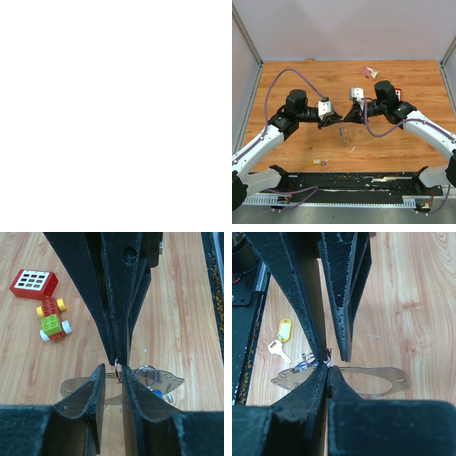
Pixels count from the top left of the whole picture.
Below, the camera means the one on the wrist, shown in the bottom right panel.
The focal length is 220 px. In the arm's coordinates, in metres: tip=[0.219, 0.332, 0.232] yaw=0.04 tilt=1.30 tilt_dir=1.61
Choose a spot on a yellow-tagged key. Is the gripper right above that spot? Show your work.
Yellow-tagged key: at (283, 330)
Spot straight below the gripper: (333, 409)
Gap right in the picture ≈ -0.093 m
Gap up in the picture ≈ 0.143 m
Picture right, in the arm's axes = (cos(yaw), sin(yaw)) = (cos(0.04), sin(0.04)) = (0.999, 0.040)
Picture up, in the arm's axes = (-sin(yaw), cos(yaw)) = (-0.040, 0.999)
Move = gap right · picture right + gap up · picture up = -0.093 · (0.999, 0.040) + 0.143 · (-0.040, 0.999) = (-0.099, 0.139) m
Goal = tip + move = (0.219, 0.332) + (-0.099, 0.139) = (0.120, 0.471) m
Distance to move = √((-0.099)² + 0.139²) = 0.171 m
Lined up (within 0.02 m)? 0.171 ≥ 0.02, so no
